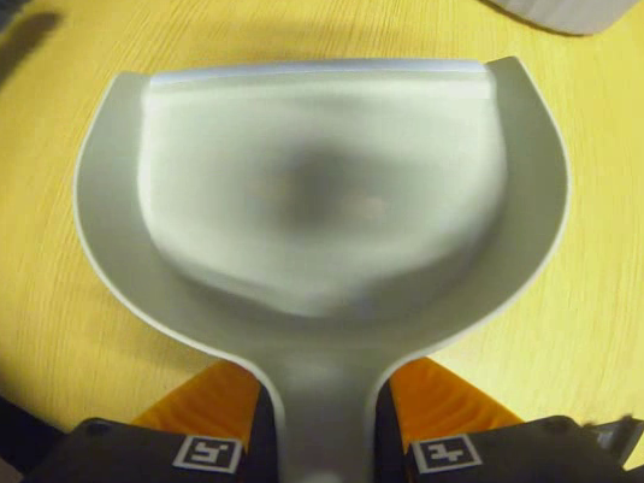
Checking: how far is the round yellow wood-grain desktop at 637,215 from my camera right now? Roughly 18.2 cm.
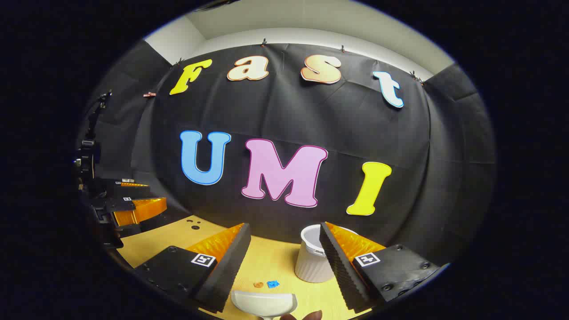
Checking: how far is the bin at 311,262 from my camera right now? Roughly 35.7 cm.
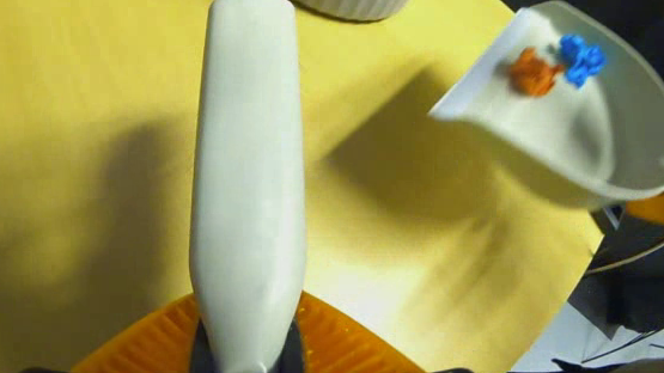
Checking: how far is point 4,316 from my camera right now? Roughly 17.1 cm.
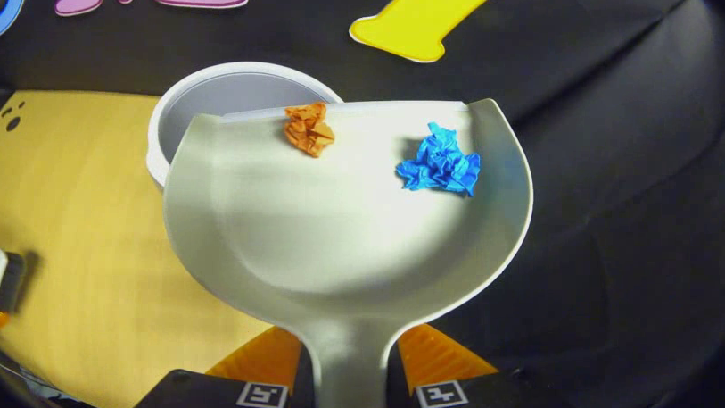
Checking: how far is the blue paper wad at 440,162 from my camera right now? Roughly 16.8 cm.
